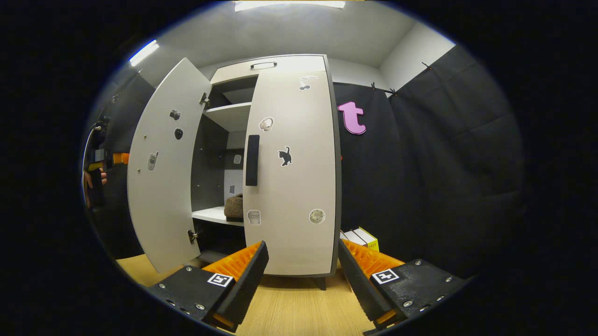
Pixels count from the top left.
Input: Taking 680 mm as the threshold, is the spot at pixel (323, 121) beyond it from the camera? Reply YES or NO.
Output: NO.
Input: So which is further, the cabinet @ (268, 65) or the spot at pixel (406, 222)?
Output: spot at pixel (406, 222)
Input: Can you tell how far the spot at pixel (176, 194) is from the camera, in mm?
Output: 348
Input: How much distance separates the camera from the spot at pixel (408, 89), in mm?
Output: 671
